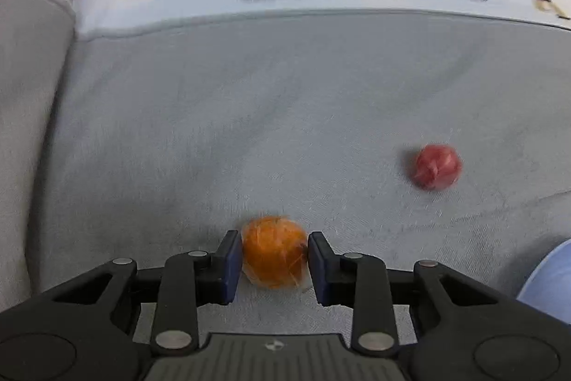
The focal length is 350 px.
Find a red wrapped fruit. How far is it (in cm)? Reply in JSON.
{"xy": [436, 167], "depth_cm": 20.5}
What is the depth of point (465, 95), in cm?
25.6
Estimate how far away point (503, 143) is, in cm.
23.4
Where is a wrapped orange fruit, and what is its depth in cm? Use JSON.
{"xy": [272, 257], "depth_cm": 14.9}
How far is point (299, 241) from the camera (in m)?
0.154
